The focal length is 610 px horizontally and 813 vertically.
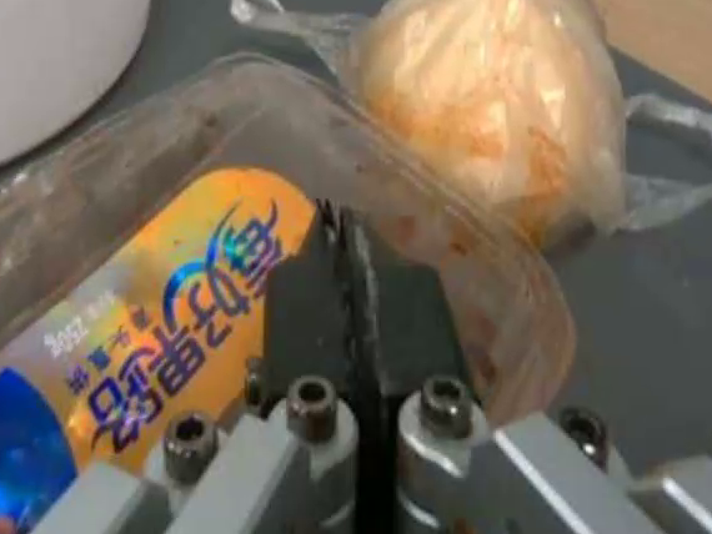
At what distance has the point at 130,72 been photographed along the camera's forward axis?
0.223 meters

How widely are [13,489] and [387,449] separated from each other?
0.071 m

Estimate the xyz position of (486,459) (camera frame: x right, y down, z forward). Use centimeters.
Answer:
(1.7, 1.9, 8.2)

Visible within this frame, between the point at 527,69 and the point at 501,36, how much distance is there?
10 mm

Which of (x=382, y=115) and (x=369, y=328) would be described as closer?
(x=369, y=328)

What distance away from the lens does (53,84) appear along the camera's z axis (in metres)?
0.189

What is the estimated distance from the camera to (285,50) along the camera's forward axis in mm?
246

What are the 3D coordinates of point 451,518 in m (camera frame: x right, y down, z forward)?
(0.013, 0.027, 0.090)

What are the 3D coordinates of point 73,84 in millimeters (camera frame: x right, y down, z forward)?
(-96, -47, 196)

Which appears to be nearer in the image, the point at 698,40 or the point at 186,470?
the point at 186,470

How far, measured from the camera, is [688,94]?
0.935 ft

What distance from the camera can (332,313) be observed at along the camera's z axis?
0.114 metres

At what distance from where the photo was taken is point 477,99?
0.596ft

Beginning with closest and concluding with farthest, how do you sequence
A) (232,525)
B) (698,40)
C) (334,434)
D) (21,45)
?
(232,525) < (334,434) < (21,45) < (698,40)

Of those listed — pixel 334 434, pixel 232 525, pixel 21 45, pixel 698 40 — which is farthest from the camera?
pixel 698 40

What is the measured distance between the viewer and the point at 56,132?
0.201 m

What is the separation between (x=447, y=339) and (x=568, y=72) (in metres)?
0.104

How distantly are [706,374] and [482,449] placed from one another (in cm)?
14.1

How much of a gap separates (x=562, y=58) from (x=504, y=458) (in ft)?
0.428

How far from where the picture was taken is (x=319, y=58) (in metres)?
0.244

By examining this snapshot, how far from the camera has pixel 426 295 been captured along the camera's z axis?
115mm

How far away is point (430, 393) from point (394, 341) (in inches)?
0.55

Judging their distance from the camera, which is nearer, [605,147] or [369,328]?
[369,328]
